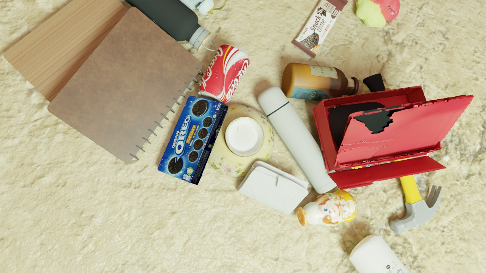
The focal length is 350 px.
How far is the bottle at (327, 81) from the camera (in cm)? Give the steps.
Edges: (282, 79), (362, 88)
Real size parallel to the image plane ~ 16.0 cm
Apparent size = sqrt((362 - 282)**2 + (88 - 79)**2) = 81 px
Distance = focal length * real size / apparent size = 350 * 16.0 / 81 = 69.1 cm
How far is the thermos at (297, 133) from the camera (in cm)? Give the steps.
Edges: (265, 89), (331, 190)
Real size parallel to the image plane ~ 23.1 cm
Apparent size = sqrt((331 - 265)**2 + (190 - 89)**2) = 121 px
Distance = focal length * real size / apparent size = 350 * 23.1 / 121 = 66.8 cm
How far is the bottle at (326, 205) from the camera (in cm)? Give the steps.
Edges: (297, 217), (355, 202)
Real size parallel to the image plane ~ 11.3 cm
Apparent size = sqrt((355 - 297)**2 + (217 - 202)**2) = 60 px
Distance = focal length * real size / apparent size = 350 * 11.3 / 60 = 65.9 cm
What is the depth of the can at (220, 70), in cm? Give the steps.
Edges: (237, 46), (210, 98)
Real size parallel to the image plane ~ 10.8 cm
Apparent size = sqrt((237 - 210)**2 + (98 - 46)**2) = 59 px
Distance = focal length * real size / apparent size = 350 * 10.8 / 59 = 64.1 cm
